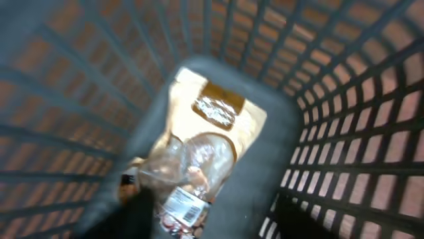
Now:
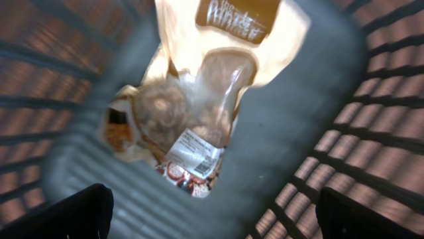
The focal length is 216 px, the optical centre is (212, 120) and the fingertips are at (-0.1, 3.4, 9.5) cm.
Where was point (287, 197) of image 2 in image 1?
[266, 228]
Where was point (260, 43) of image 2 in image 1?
[230, 129]
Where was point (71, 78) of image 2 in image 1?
[101, 158]
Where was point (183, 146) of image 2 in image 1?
[174, 199]
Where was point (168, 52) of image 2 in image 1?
[170, 132]
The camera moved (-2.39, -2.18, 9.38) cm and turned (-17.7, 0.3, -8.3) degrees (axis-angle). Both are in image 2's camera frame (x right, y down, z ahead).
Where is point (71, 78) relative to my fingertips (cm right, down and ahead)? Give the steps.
In image 1: (101, 158)
Lens distortion: small
With the camera's turn undone = (101, 158) rotated by (17.7, -0.3, 8.3) degrees = (99, 74)
Shift in x = 99 - 71 = 28 px
Pixels from centre = 99 - 212 = -113 px
Depth = (focal length · move right - pixels from centre · move ahead) / shift = (216 · (-2.39) - (-113) · 9.38) / 28 = (-516.24 - (-1059.94)) / 28 = 543.7 / 28 = 19.4 cm
Right of the camera ≈ -12.9 cm
Down from the camera ≈ -3.8 cm
From the fingertips = (right, down, depth) - fingertips = (-12.9, -3.8, 19.4) - (-0.1, 3.4, 9.5) = (-12.8, -7.2, 9.9) cm
Between the fingers? no
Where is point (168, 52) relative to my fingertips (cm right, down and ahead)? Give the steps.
In image 1: (170, 132)
Lens distortion: small
With the camera's turn undone = (170, 132) rotated by (17.7, -0.3, 8.3) degrees = (171, 58)
Shift in y = 58 - 52 = 6 px, too small to triangulate
Depth ≈ 21.9 cm
Right of the camera = (x - centre x) · depth / focal length = (168 - 212) · 21.9 / 216 = -4.5 cm
Down from the camera = (y - centre y) · depth / focal length = (52 - 120) · 21.9 / 216 = -6.9 cm
From the fingertips = (right, down, depth) - fingertips = (-4.5, -6.9, 21.9) - (-0.1, 3.4, 9.5) = (-4.4, -10.3, 12.4) cm
Between the fingers? no
